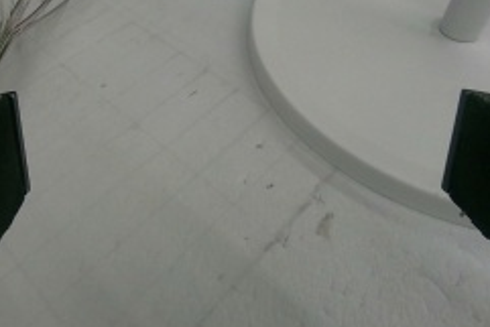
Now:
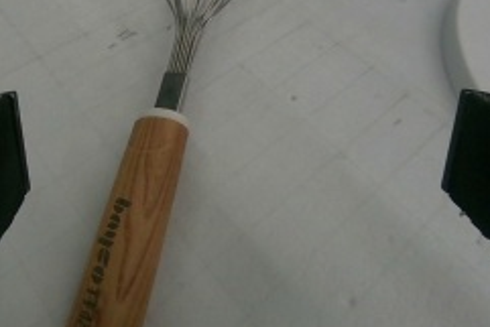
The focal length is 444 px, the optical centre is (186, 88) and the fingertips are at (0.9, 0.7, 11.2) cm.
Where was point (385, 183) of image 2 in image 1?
[170, 144]
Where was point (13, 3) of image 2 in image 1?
out of view
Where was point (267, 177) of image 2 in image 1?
[64, 152]
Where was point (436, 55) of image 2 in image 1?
[242, 36]
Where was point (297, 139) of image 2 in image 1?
[99, 117]
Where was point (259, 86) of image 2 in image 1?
[73, 79]
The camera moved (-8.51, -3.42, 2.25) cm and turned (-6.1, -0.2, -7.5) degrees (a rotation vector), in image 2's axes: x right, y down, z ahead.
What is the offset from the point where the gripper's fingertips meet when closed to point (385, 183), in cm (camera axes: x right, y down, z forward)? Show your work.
Same point in image 1: (170, 144)
Lens distortion: small
With the camera's turn undone = (170, 144) rotated by (6.1, 0.2, 7.5) degrees = (168, 94)
Shift in x = 168 - 385 = -217 px
Pixels from centre = 168 - 186 = -18 px
Depth = (focal length * move right - pixels from centre * move ahead) / shift = (444 * (-8.51) - (-18) * 2.25) / (-217) = (-3778.44 - (-40.5)) / (-217) = -3737.94 / (-217) = 17.2 cm
Right of the camera = (x - centre x) * depth / focal length = (385 - 186) * 17.2 / 444 = 7.7 cm
Down from the camera = (y - centre y) * depth / focal length = (183 - 88) * 17.2 / 444 = 3.7 cm
From the fingertips = (right, down, depth) - fingertips = (7.7, 3.7, 17.2) - (0.9, 0.7, 11.2) = (6.8, 3.0, 6.0) cm
Between the fingers? no
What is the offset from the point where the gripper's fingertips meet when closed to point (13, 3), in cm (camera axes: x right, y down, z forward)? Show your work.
Same point in image 1: out of view, so can't triangulate
Depth by eye: about 22.4 cm
Right of the camera = (x - centre x) * depth / focal length = (13 - 186) * 22.4 / 444 = -8.7 cm
Down from the camera = (y - centre y) * depth / focal length = (3 - 88) * 22.4 / 444 = -4.3 cm
From the fingertips = (right, down, depth) - fingertips = (-8.7, -4.3, 22.4) - (0.9, 0.7, 11.2) = (-9.6, -5.0, 11.2) cm
Between the fingers? no
